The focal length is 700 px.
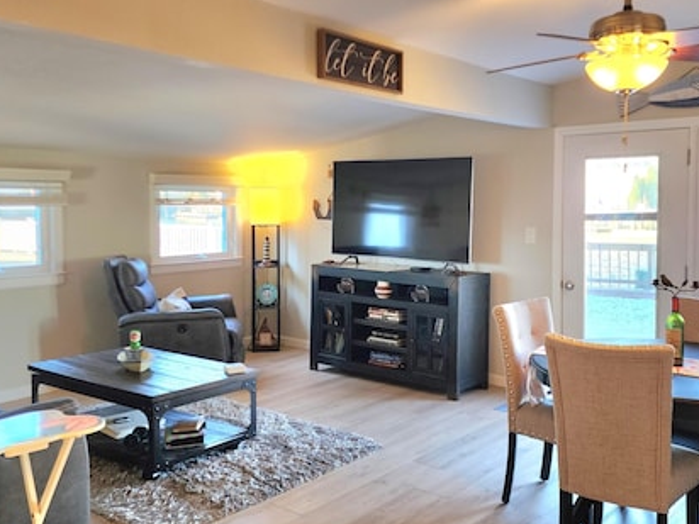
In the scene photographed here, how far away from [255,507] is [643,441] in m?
1.84

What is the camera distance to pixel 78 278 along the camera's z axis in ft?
18.8

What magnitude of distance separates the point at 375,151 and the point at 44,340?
3.13 meters

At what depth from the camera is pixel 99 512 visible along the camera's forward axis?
336 cm

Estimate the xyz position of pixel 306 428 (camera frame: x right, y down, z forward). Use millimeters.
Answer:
(-268, 1043, 4451)

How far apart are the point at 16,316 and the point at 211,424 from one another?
2042 millimetres

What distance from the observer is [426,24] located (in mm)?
3663

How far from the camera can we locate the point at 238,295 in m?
7.03

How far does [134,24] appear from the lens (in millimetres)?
2717

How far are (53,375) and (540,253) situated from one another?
3.44m

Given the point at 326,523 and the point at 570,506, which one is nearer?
the point at 570,506

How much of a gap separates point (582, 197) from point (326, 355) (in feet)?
8.12

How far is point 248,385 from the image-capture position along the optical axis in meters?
4.05

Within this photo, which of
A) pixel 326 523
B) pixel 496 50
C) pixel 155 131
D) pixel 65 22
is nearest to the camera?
pixel 65 22

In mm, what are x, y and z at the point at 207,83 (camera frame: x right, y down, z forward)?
(-828, -1049, 4132)

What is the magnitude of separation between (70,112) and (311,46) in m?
1.94

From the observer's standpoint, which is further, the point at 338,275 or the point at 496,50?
the point at 338,275

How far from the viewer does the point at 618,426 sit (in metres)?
2.45

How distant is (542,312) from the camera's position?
3729 millimetres

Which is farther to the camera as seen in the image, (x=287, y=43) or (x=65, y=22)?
(x=287, y=43)

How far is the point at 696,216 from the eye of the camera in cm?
451

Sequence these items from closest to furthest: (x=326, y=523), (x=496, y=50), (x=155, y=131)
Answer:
(x=326, y=523)
(x=496, y=50)
(x=155, y=131)

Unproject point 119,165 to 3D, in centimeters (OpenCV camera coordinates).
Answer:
(-192, -81, 596)
